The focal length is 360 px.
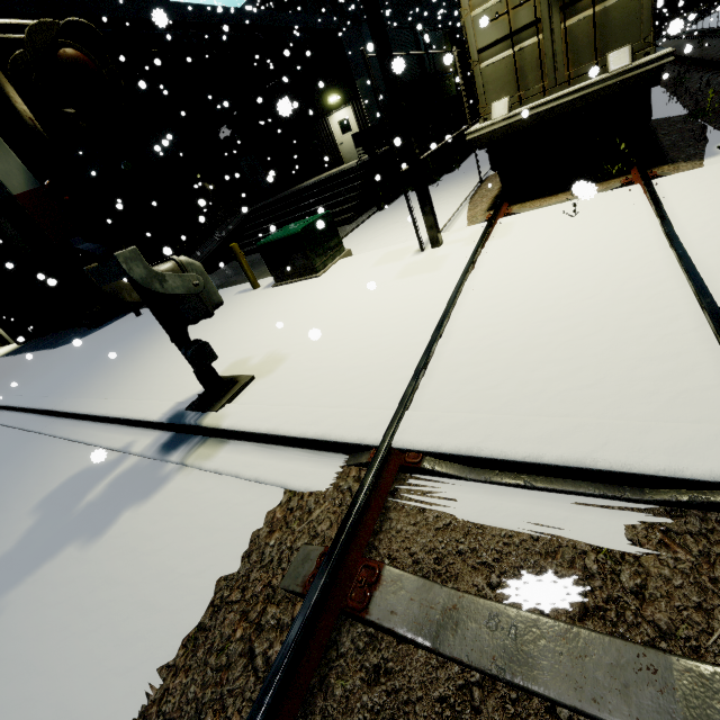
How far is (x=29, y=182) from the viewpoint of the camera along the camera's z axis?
124 inches

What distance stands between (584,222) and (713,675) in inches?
196

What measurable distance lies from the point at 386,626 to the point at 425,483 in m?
0.93

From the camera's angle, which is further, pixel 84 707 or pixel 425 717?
pixel 84 707

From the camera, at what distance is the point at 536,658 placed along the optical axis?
1.58 meters

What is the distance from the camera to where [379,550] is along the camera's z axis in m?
2.29

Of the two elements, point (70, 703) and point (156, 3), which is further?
point (156, 3)

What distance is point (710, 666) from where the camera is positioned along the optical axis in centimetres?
136

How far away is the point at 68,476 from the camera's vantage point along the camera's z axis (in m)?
5.02

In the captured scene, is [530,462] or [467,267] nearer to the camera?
[530,462]

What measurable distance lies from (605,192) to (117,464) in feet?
26.4

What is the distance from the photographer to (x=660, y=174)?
5410 millimetres

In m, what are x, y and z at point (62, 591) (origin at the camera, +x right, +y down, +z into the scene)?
(-2.62, 2.04, 3.17)

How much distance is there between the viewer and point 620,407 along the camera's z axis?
228cm

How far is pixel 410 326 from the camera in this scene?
4270 millimetres

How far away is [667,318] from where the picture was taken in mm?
2783

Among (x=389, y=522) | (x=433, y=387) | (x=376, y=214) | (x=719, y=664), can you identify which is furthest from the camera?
(x=376, y=214)

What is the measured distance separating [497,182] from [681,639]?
31.5 feet

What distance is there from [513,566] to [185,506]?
3.00m

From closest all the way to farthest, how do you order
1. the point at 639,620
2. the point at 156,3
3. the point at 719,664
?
the point at 719,664 < the point at 639,620 < the point at 156,3

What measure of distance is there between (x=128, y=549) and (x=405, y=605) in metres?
2.78

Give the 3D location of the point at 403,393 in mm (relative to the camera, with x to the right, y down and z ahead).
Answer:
(391, 300, 3254)

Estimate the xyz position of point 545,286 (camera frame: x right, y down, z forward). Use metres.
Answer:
(1.99, -0.79, 3.87)
